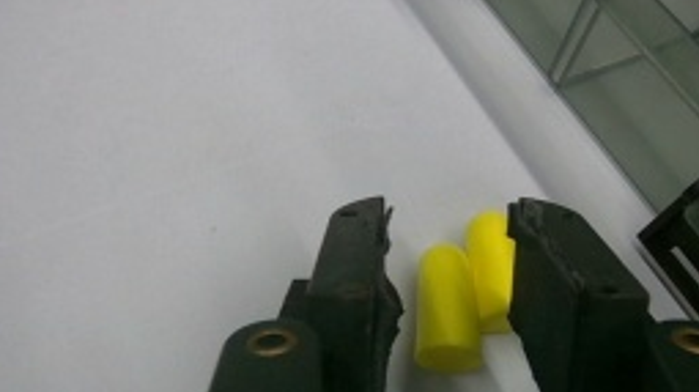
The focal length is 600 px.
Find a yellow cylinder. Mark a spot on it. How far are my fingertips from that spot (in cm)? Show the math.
Where the fingertips would meet: pixel (448, 258), depth ≈ 11.2 cm
Yellow cylinder: pixel (448, 352), depth ≈ 10.8 cm
Forward = object depth - fingertip depth = 10.8 - 11.2 = -0.4 cm
Right of the fingertips ≈ 0.0 cm
Down from the fingertips ≈ 1.7 cm
Total distance = √(forward² + right² + down²) = √((-0.4)² + 0.0² + 1.7²) = 1.7 cm
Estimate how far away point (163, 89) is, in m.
0.14
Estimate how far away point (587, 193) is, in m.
0.14
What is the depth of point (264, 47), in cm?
15.2
